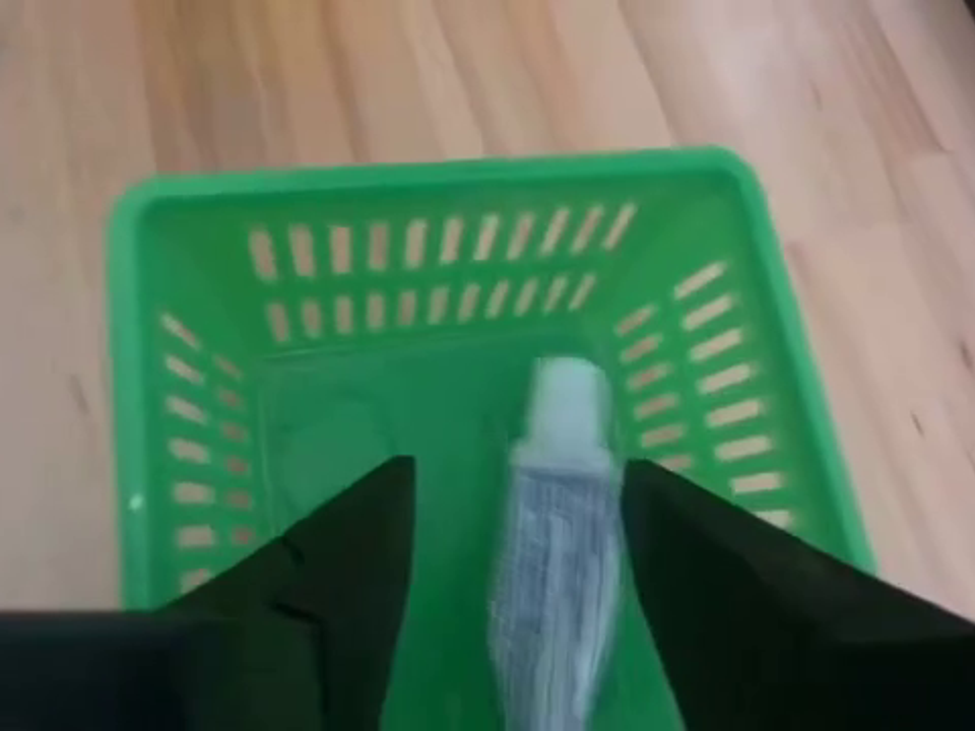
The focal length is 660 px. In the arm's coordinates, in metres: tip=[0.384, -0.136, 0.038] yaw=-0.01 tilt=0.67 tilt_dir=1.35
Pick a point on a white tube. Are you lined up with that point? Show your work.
White tube: at (549, 533)
Going straight down, the gripper lands at: (500, 496)
Error right in the image ≈ 0.009 m
Error up in the image ≈ -0.008 m
Image right, in the arm's axes = (cos(yaw), sin(yaw)) = (cos(-0.01), sin(-0.01)) = (1.000, -0.010)
Image up, in the arm's axes = (-sin(yaw), cos(yaw)) = (0.010, 1.000)
Move = error right × image right + error up × image up = 0.009 × (1.000, -0.010) + (-0.008) × (0.010, 1.000) = (0.009, -0.008) m
New position = tip + move = (0.384, -0.136) + (0.009, -0.008) = (0.393, -0.144) m
Length of the move = √(0.009² + (-0.008)²) = 0.012 m
Lined up (within 0.02 m)? 0.012 < 0.02, so yes
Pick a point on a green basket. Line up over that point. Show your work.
Green basket: at (433, 305)
Going straight down, the gripper lands at: (500, 496)
Error right in the image ≈ -0.014 m
Error up in the image ≈ 0.041 m
Image right, in the arm's axes = (cos(yaw), sin(yaw)) = (cos(-0.01), sin(-0.01)) = (1.000, -0.010)
Image up, in the arm's axes = (-sin(yaw), cos(yaw)) = (0.010, 1.000)
Move = error right × image right + error up × image up = -0.014 × (1.000, -0.010) + 0.041 × (0.010, 1.000) = (-0.014, 0.041) m
New position = tip + move = (0.384, -0.136) + (-0.014, 0.041) = (0.370, -0.095) m
Length of the move = √((-0.014)² + 0.041²) = 0.043 m
Lined up already (within 0.02 m)? 0.043 ≥ 0.02, so no
